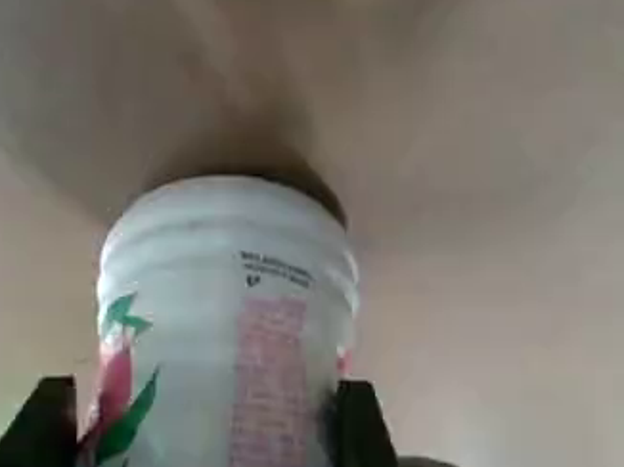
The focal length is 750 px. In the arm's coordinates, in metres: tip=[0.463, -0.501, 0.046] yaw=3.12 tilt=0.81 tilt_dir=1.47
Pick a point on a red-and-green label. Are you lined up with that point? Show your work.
Red-and-green label: pixel (209, 370)
Going straight down, the gripper lands at: (234, 202)
Error right in the image ≈ 0.001 m
Error up in the image ≈ 0.027 m (measured in the arm's xy plane; from this camera angle, the point appears below the landing spot)
Image right, in the arm's axes = (cos(yaw), sin(yaw)) = (cos(3.12), sin(3.12)) = (-1.000, 0.022)
Image up, in the arm's axes = (-sin(yaw), cos(yaw)) = (-0.022, -1.000)
Move = error right · image right + error up · image up = 0.001 · (-1.000, 0.022) + 0.027 · (-0.022, -1.000) = (-0.002, -0.027) m
New position = tip + move = (0.463, -0.501) + (-0.002, -0.027) = (0.461, -0.528) m
Length of the move = √((-0.002)² + (-0.027)²) = 0.027 m
Lined up (within 0.02 m)? 0.027 ≥ 0.02, so no
